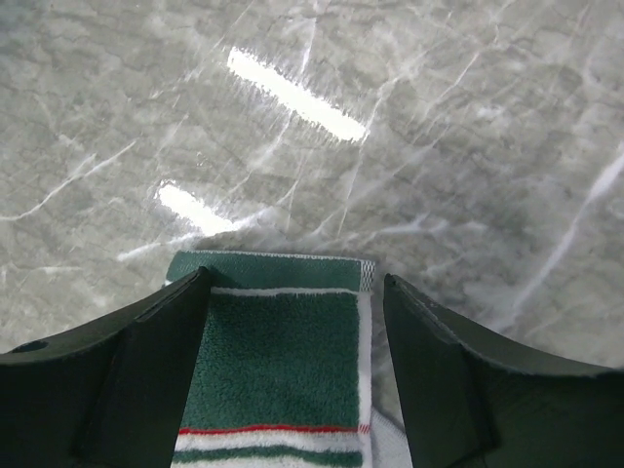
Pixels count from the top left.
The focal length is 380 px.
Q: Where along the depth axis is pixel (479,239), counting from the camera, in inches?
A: Around 6.1 in.
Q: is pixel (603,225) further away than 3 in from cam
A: Yes.
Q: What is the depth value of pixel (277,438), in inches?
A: Around 6.9 in.
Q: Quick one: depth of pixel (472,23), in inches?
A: Around 5.5 in.
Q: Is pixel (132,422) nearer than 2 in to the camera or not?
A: No.
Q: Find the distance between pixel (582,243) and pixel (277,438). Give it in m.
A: Around 0.155 m.
